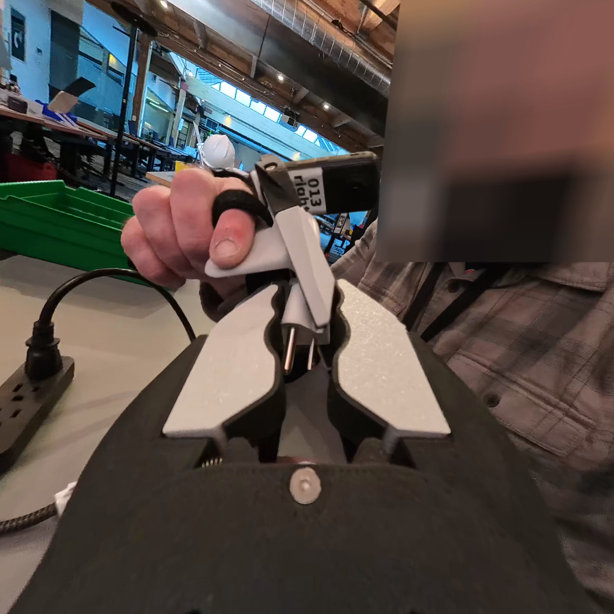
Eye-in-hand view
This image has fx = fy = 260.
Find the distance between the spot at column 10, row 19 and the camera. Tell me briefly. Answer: 453.6 cm or so.
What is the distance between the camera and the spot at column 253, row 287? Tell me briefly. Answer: About 18.0 cm.
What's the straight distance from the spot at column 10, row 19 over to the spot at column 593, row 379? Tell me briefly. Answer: ~864.9 cm
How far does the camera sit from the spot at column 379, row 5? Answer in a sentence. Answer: That's 285.9 cm.
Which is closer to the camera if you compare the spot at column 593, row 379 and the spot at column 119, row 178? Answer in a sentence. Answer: The spot at column 593, row 379 is the nearer one.
